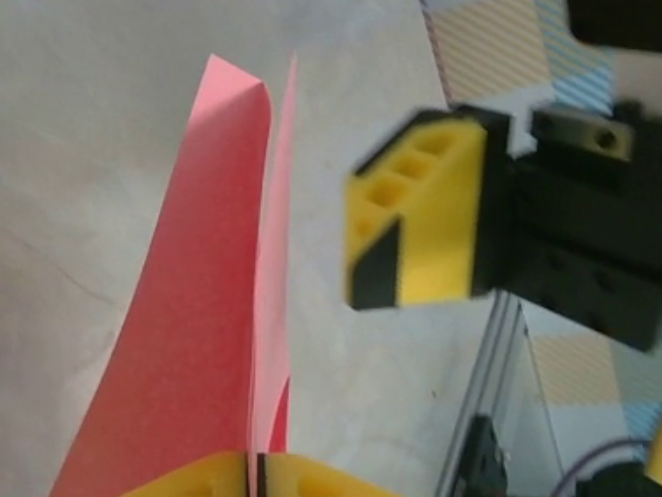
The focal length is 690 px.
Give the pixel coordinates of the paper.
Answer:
(201, 282)

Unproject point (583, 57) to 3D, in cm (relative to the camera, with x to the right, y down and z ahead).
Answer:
(22.0, -16.8, 62.9)

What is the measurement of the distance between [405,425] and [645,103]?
26.8cm

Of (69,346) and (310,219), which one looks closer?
(69,346)

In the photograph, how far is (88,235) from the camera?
0.207 m

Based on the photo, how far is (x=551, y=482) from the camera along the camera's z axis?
2.488 feet

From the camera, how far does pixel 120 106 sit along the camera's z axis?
0.228 metres

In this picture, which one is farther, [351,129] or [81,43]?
[351,129]

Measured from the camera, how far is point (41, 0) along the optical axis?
200 mm

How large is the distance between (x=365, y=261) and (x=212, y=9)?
16.0 centimetres

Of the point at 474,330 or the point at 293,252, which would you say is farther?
the point at 474,330

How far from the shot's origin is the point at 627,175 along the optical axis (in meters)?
0.201

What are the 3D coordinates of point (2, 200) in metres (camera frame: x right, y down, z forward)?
(-0.090, -0.013, 0.180)

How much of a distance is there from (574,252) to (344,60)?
0.231 meters

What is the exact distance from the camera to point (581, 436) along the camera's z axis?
0.795 m

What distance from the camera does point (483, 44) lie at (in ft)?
2.128

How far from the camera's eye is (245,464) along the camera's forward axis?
0.085 meters

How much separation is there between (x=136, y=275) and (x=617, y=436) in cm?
69.5
